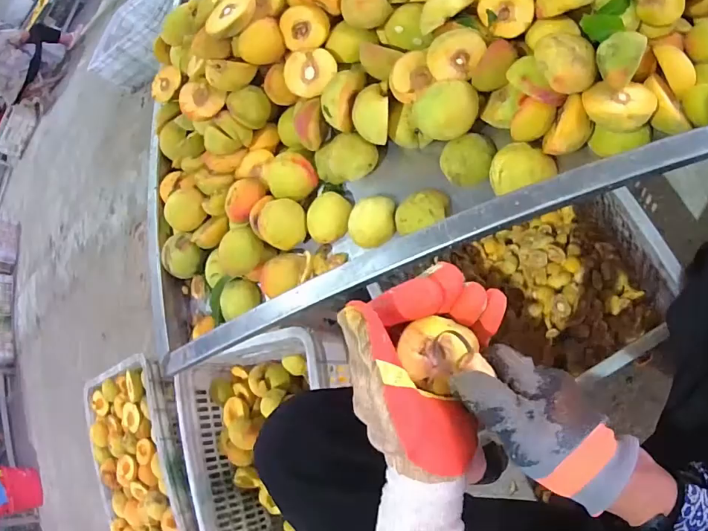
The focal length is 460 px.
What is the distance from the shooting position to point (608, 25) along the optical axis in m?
0.322

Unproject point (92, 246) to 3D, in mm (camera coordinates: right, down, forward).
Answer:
(-1060, -107, 1619)

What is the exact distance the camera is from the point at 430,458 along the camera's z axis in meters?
0.282

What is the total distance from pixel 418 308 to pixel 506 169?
186mm

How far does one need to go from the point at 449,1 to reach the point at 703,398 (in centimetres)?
42.7

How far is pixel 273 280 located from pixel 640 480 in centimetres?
42.8

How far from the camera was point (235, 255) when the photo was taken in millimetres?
539

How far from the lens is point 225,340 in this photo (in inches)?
20.66

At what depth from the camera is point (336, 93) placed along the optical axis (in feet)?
1.538

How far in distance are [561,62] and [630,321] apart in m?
0.452

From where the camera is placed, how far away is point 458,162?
452 mm

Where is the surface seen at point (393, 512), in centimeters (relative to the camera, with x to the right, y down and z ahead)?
(2.0, 17.4, 29.3)

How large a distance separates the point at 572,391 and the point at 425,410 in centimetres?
10.2

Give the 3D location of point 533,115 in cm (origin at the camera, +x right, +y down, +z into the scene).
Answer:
(16.2, -14.8, 39.7)

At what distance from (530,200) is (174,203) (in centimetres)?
47.1

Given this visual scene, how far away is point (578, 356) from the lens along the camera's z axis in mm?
635

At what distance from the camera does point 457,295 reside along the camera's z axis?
0.307 metres

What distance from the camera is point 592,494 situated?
0.242 metres
